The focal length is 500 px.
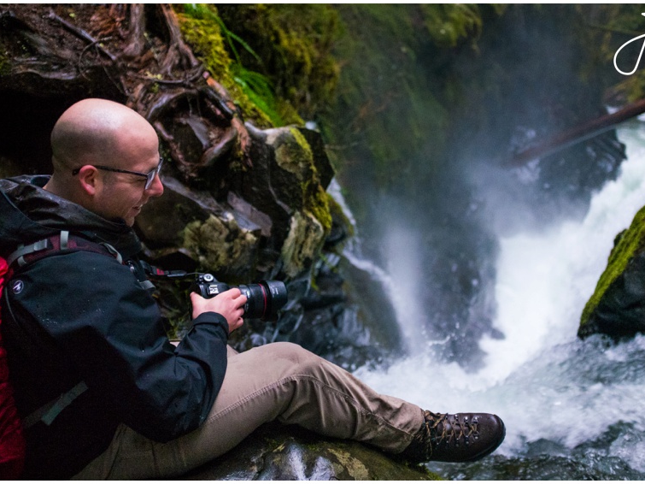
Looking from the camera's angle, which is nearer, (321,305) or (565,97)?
(321,305)

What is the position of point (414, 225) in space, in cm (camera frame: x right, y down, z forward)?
(145, -26, 776)

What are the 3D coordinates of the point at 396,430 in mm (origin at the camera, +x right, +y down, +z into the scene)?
(378, 955, 2513)

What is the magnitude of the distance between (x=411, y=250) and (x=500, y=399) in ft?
10.8

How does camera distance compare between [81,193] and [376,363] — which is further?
[376,363]

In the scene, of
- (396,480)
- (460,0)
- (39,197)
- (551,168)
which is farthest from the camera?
(551,168)

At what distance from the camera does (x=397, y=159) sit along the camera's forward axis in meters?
7.62

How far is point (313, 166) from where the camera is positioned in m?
4.49

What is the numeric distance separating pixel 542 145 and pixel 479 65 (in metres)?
2.09

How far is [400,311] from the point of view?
6.48 m

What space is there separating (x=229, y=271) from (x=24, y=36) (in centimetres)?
208

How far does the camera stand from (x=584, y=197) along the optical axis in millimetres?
10853

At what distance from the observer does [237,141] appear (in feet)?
13.0

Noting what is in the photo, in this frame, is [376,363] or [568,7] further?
[568,7]

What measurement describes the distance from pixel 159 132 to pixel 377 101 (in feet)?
14.6

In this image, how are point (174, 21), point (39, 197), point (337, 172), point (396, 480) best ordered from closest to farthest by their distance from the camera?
point (39, 197) → point (396, 480) → point (174, 21) → point (337, 172)

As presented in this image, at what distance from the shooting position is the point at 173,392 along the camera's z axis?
6.09 feet

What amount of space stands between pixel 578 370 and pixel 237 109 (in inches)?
153

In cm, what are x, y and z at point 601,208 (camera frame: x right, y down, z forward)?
(595, -72, 1043)

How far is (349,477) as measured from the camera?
90.5 inches

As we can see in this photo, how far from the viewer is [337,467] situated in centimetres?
231

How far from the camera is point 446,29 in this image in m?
8.18

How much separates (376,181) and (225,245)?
379 centimetres
